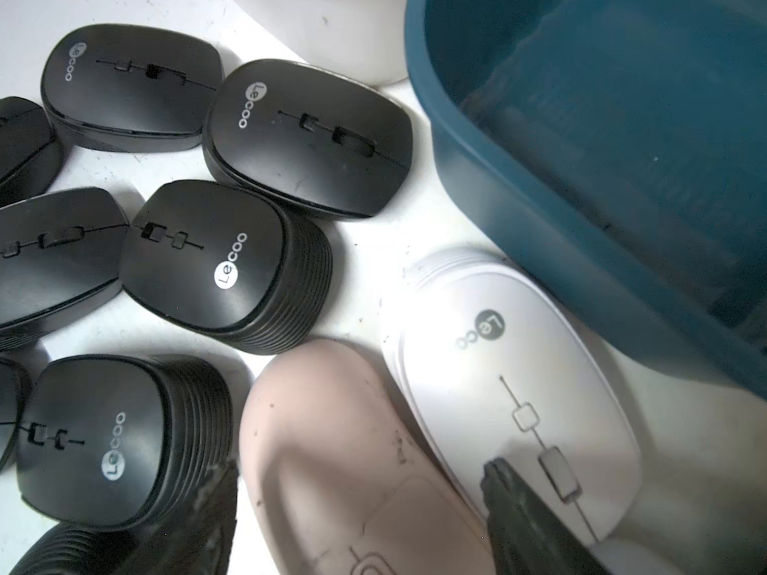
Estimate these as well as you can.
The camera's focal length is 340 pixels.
Someone named the side of the white mouse near (511, 382) that the black mice near (307, 139) is on and got it right. Which side did they name, left or right? Answer: Left.
If the arm jogs its gripper a bit to the left in the camera image, does that move it away from or toward the white mouse near (511, 382)? Answer: Away from.
To push the blue box near (511, 180) off the farther of the photo's left and right edges, which side of it do I poke, right or left? Answer: Right.
